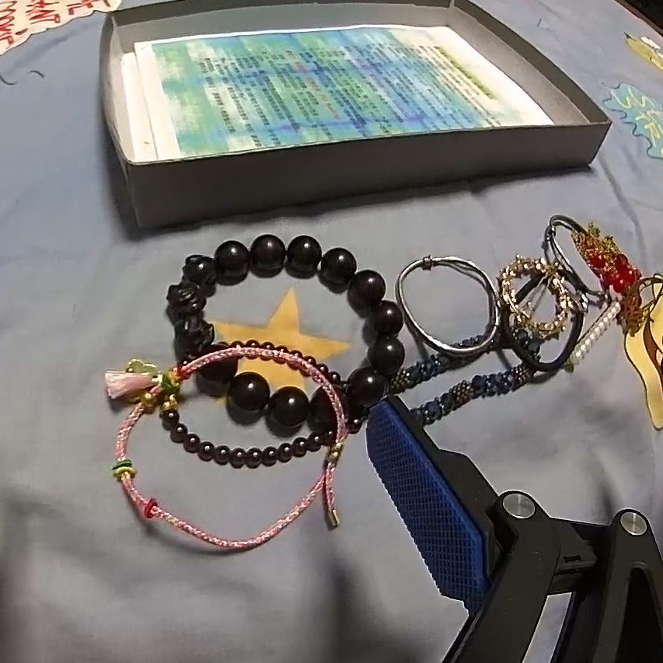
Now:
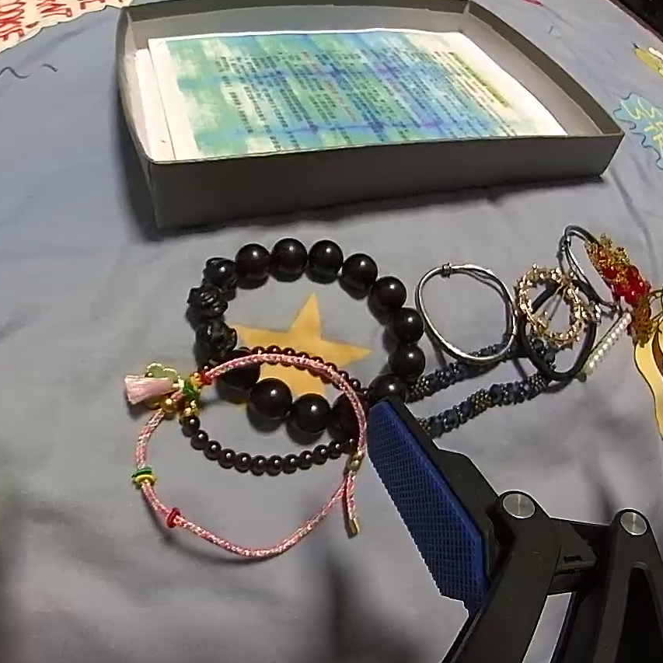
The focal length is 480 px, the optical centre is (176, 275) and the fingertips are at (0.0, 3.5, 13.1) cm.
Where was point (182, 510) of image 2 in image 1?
[159, 501]
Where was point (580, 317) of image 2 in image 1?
[567, 307]
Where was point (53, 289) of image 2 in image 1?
[38, 291]
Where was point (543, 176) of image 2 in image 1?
[528, 167]
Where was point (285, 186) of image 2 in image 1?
[264, 183]
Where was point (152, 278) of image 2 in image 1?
[133, 277]
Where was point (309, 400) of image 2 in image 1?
[287, 393]
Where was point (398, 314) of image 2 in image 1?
[377, 307]
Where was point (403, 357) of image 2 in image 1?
[381, 349]
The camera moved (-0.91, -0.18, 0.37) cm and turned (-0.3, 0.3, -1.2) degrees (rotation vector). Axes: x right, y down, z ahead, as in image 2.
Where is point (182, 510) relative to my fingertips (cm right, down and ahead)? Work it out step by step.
In image 1: (159, 501)
Lens distortion: significant, but it mostly cancels in the depth
Corrected for the turn = (159, 501) rotated by (0.3, -0.3, 1.2) degrees = (152, 498)
Disparity in x = 152 - 182 = -30 px
Pixels from centre = 152 - 176 = -24 px
Depth = (focal length * move right - pixels from centre * move ahead) / disparity = (480 * (-0.91) - (-24) * 0.37) / (-30) = (-436.8 - (-8.88)) / (-30) = -427.92 / (-30) = 14.3 cm
Right of the camera ≈ 0.2 cm
Down from the camera ≈ 7.7 cm
From the fingertips = (right, down, depth) - fingertips = (0.2, 7.7, 14.3) - (0.0, 3.5, 13.1) = (0.2, 4.2, 1.2) cm
Between the fingers? no
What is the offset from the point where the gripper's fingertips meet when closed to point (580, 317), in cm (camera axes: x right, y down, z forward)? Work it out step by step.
In image 1: (567, 307)
Lens distortion: too large to triangulate
Estimated depth ≈ 15.8 cm
Right of the camera ≈ 18.2 cm
Down from the camera ≈ 1.9 cm
From the fingertips = (right, down, depth) - fingertips = (18.2, 1.9, 15.8) - (0.0, 3.5, 13.1) = (18.2, -1.6, 2.7) cm
Between the fingers? no
